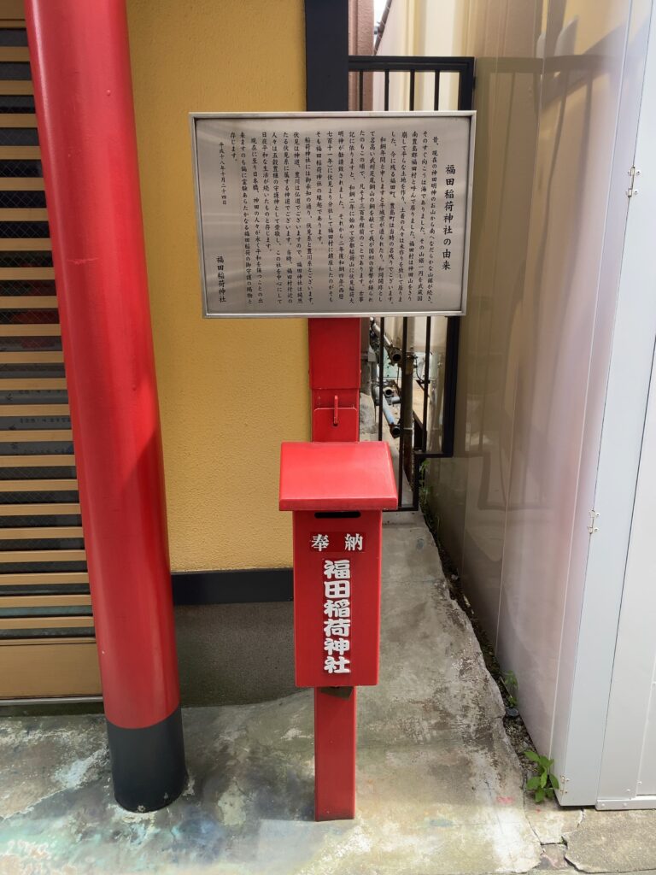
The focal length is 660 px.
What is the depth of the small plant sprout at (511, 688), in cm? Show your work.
Opposite edges: (508, 672), (514, 708)
Physical size ≈ 19.5 cm
Apparent size = √((514 − 508)² + (708 − 672)²) = 36 px
Depth = focal length × physical size / apparent size = 660 × 19.5 / 36 = 357.5 cm
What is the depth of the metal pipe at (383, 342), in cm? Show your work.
Opposite edges: (371, 320), (394, 365)
Physical size ≈ 37.5 cm
Apparent size = √((394 − 371)² + (365 − 320)²) = 51 px
Depth = focal length × physical size / apparent size = 660 × 37.5 / 51 = 485.3 cm
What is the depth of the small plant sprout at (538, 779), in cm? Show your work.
Opposite edges: (533, 750), (536, 803)
Physical size ≈ 23.7 cm
Apparent size = √((536 − 533)² + (803 − 750)²) = 53 px
Depth = focal length × physical size / apparent size = 660 × 23.7 / 53 = 295.1 cm
